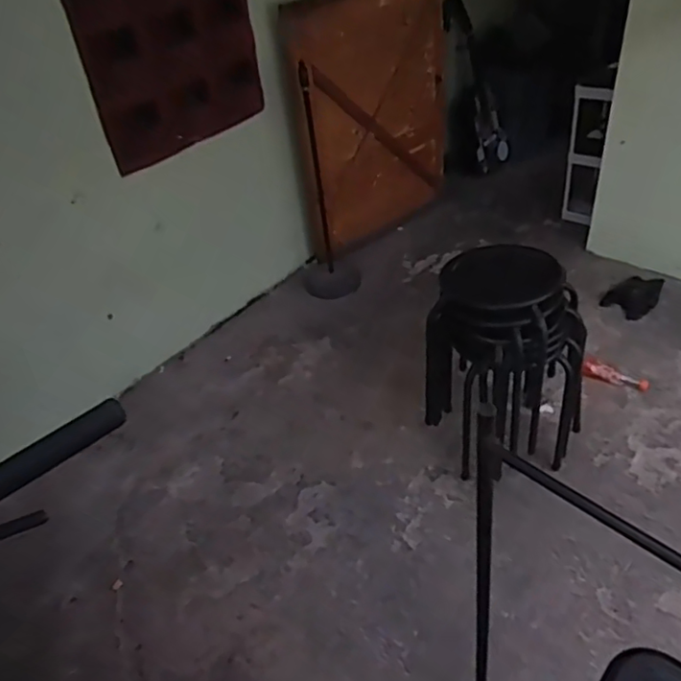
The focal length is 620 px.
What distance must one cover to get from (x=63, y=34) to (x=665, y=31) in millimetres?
1962

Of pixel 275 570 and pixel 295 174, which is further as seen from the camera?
pixel 295 174

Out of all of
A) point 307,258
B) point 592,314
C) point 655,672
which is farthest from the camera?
point 307,258

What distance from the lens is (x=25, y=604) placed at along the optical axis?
144.7 cm

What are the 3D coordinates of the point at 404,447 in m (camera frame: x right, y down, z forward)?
(0.203, 0.340, 1.979)

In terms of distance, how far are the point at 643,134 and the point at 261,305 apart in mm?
1585

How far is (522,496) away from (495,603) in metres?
0.326

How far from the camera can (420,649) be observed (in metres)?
1.431

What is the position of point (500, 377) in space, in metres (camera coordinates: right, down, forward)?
(0.383, 0.089, 1.491)

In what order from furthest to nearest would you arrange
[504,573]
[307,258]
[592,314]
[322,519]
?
[307,258], [592,314], [322,519], [504,573]

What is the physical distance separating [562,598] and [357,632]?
0.497m

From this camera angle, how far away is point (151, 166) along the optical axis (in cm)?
195.8

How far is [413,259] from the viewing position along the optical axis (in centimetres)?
268.7

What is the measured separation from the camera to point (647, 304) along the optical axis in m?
2.347

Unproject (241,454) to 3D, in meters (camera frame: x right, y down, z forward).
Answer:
(-0.325, 0.373, 2.039)

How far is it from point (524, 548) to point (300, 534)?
59.8cm

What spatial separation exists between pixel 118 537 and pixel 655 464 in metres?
1.472

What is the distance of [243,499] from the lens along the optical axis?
173.7cm

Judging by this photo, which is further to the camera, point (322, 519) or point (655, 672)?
point (322, 519)

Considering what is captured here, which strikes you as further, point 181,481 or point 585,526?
point 181,481

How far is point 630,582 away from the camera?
4.981 ft

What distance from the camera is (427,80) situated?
2718 millimetres

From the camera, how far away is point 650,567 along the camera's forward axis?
4.991 ft
